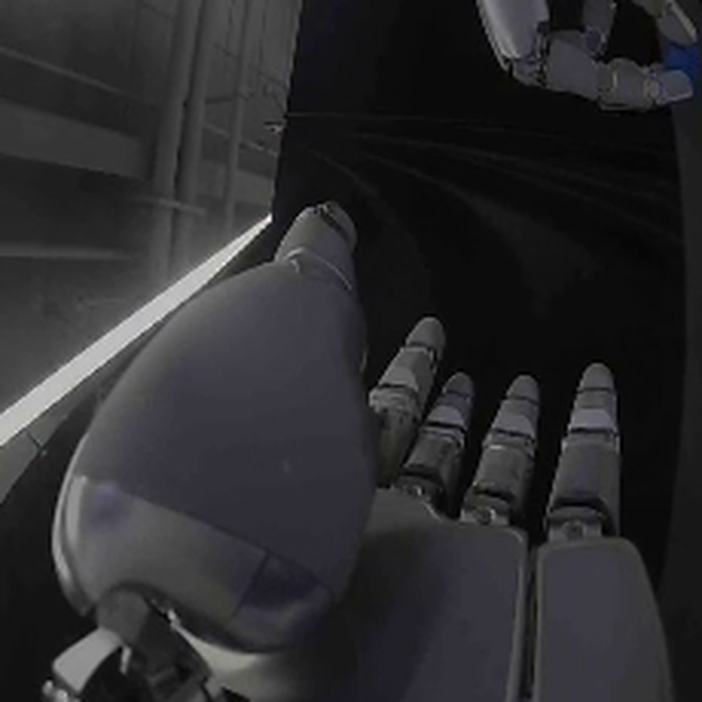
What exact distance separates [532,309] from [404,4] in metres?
0.92

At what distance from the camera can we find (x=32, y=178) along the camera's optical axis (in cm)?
182.7

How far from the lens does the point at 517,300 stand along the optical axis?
893mm

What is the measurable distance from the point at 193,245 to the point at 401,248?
180.4cm

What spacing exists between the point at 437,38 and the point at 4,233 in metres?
2.35

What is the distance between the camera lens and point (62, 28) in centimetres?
170.5

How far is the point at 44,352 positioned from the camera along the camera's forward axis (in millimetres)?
2272

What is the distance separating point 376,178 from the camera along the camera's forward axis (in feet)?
3.83

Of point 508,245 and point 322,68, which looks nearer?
point 508,245

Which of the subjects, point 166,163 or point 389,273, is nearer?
point 389,273

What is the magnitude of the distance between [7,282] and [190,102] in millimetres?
1474

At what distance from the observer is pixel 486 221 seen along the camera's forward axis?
3.207 ft

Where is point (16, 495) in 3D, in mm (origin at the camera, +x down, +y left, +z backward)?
(329, 793, -803)

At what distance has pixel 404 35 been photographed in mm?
1181

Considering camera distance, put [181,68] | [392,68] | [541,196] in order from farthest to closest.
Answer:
[181,68]
[392,68]
[541,196]

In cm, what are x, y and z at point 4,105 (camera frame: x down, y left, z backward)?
(-89.2, 171.4, -141.9)

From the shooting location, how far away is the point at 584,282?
837mm

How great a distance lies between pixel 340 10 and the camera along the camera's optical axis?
1304 millimetres

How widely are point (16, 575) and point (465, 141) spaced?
1409 millimetres

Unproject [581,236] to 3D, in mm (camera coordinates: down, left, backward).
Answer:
(-189, -537, -866)

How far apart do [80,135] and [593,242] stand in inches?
92.75

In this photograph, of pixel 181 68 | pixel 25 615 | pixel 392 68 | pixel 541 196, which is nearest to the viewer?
pixel 25 615

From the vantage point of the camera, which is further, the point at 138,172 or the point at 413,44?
the point at 138,172
